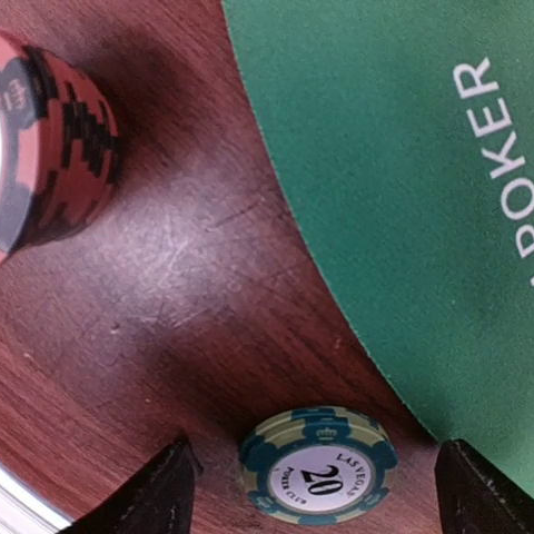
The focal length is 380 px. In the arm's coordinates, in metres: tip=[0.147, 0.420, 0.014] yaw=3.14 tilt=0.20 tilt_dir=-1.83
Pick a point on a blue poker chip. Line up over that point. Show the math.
Blue poker chip: pixel (318, 464)
Where the gripper would land: (316, 466)
Gap right in the picture ≈ 0.000 m
Gap up in the picture ≈ 0.007 m
Picture right, in the arm's axes = (cos(yaw), sin(yaw)) = (cos(3.14), sin(3.14)) = (-1.000, 0.002)
Picture up, in the arm's axes = (-sin(yaw), cos(yaw)) = (-0.002, -1.000)
Move = gap right × picture right + gap up × picture up = 0.000 × (-1.000, 0.002) + 0.007 × (-0.002, -1.000) = (0.000, -0.007) m
Target = tip + move = (0.147, 0.420) + (0.000, -0.007) = (0.147, 0.413) m
Length of the move = √(0.000² + (-0.007)²) = 0.007 m
Lined up before the move (within 0.02 m)? 0.007 < 0.02, so yes
